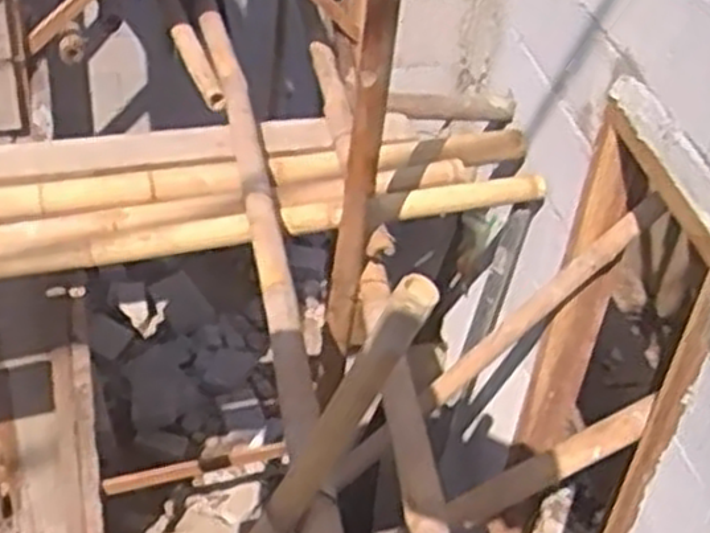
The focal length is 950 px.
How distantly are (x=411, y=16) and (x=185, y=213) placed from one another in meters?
0.901

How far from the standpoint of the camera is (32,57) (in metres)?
2.032

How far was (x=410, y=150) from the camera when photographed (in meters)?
1.888

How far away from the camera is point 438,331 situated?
262.6 centimetres

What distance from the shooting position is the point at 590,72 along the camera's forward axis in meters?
1.679

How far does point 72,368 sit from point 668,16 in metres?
1.448

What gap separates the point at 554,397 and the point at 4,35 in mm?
1357

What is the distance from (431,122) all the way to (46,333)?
1.066 m

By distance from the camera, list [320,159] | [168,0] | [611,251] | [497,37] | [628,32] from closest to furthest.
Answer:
1. [628,32]
2. [611,251]
3. [320,159]
4. [497,37]
5. [168,0]

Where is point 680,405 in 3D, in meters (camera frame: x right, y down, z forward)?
(0.483, 0.206, 1.411)

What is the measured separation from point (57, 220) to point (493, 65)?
40.88 inches

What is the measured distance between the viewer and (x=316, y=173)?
1.858m

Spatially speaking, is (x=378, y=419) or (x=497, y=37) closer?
(x=378, y=419)

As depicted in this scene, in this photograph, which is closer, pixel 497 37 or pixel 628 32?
pixel 628 32

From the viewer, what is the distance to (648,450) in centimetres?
149.8

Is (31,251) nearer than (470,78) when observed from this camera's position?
Yes

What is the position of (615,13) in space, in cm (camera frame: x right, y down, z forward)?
(43.4, -42.1, 157.2)

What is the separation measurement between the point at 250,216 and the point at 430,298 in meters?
0.778

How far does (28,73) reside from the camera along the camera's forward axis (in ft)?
6.527

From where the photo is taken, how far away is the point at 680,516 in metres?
1.448

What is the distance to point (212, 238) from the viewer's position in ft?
5.510

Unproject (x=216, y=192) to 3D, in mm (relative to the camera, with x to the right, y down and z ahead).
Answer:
(-259, -138, 1782)

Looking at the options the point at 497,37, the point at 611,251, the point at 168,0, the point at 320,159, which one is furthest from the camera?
the point at 168,0
